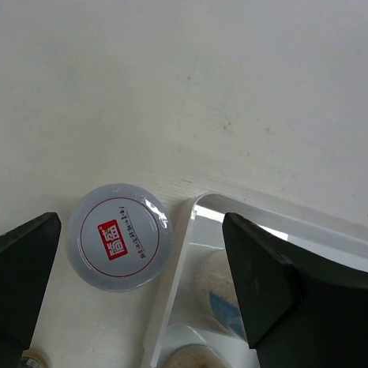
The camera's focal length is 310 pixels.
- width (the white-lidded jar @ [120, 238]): 5.9 centimetres
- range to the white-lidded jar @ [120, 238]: 17.3 centimetres
